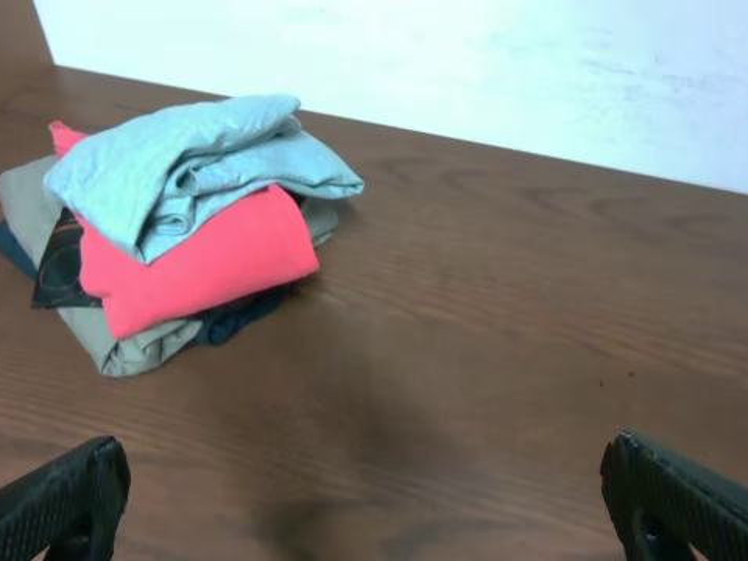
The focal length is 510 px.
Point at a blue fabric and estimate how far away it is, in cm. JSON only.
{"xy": [150, 176], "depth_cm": 37.0}
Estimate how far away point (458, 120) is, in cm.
71.1
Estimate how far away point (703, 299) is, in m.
0.58
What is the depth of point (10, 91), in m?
0.68
